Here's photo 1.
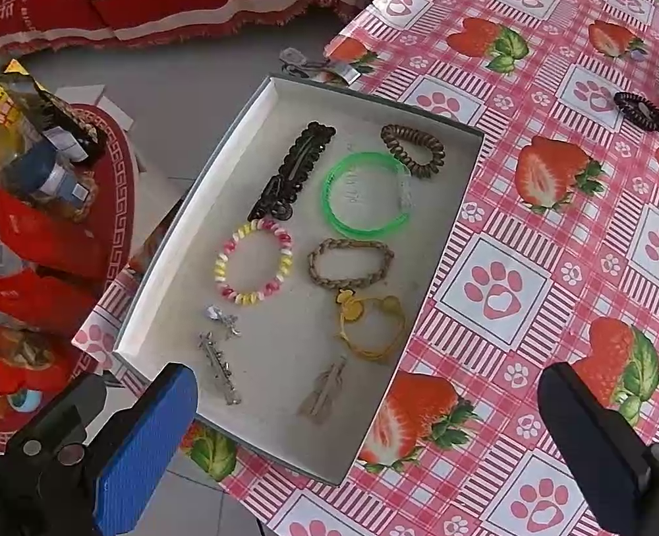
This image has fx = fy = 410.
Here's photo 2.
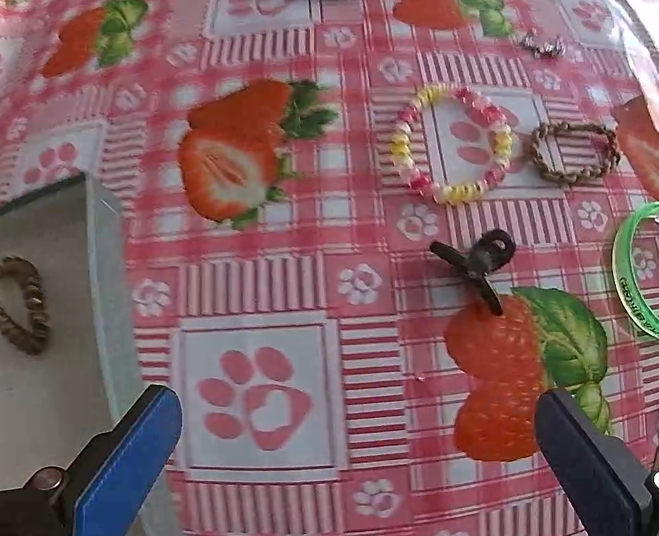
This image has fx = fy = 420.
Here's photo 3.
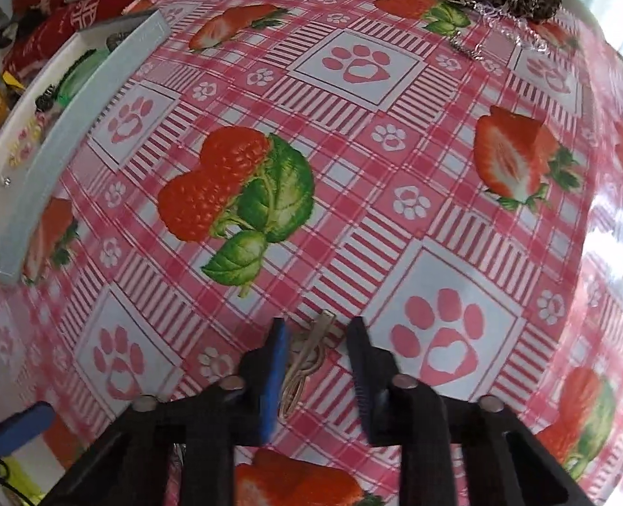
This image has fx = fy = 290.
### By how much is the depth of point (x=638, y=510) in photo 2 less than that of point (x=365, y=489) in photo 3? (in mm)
55 millimeters.

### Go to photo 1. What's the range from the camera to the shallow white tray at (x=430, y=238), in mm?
311 millimeters.

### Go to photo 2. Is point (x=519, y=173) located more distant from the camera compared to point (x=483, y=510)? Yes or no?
Yes.

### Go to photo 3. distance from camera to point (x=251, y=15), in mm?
199 millimeters.

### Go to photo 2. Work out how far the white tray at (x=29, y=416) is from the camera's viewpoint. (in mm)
167 millimeters.

